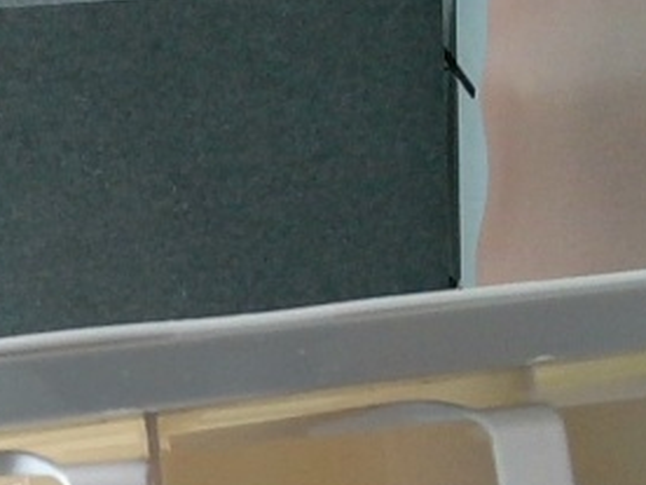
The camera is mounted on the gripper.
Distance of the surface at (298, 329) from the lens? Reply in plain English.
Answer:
Looks like 0.140 m.
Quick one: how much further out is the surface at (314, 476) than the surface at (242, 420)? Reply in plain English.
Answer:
The surface at (314, 476) sits 0.066 m further back.
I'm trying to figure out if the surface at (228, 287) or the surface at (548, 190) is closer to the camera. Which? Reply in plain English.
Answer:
It looks like the surface at (548, 190) is nearer.
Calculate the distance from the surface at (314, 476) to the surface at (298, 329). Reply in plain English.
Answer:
I'd say 0.084 m.
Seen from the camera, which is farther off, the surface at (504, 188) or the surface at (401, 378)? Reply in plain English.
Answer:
The surface at (504, 188), it's more distant.
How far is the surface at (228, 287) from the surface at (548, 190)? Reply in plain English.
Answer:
The distance is about 2.079 m.
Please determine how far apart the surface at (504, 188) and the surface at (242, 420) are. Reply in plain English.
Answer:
Somewhere around 0.442 m.
